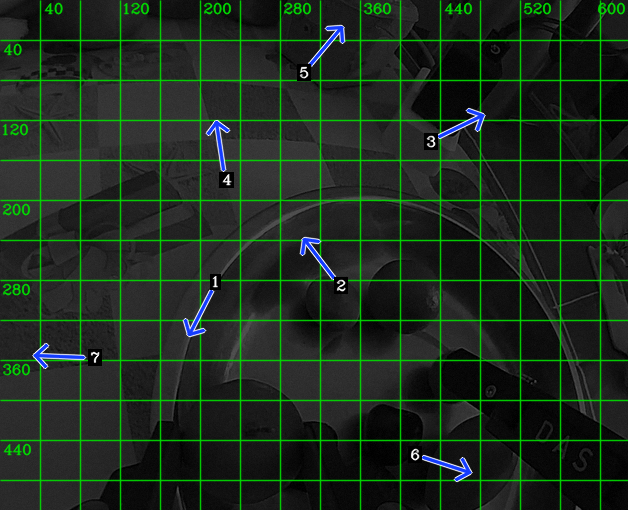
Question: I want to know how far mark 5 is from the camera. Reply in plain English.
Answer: That's 0.265 m.

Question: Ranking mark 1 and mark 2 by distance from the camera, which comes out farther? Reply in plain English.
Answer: The more distant is mark 2.

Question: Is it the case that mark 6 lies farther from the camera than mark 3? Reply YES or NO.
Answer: NO

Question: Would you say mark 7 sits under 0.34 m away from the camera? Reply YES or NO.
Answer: YES

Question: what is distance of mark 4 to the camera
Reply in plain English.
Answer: 0.245 m or so.

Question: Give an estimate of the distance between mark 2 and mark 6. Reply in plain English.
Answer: That's roughly 0.131 m.

